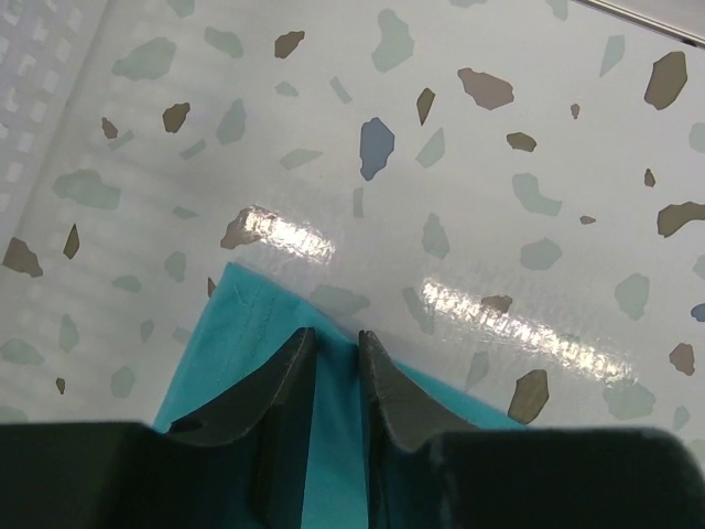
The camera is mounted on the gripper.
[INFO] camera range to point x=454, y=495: 3.1 centimetres.
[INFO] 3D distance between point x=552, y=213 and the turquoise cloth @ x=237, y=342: 12.1 centimetres.
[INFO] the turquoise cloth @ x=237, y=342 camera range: 15.5 centimetres.
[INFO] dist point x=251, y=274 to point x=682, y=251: 15.1 centimetres.
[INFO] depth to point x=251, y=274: 15.5 centimetres.
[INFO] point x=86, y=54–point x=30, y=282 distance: 8.6 centimetres.
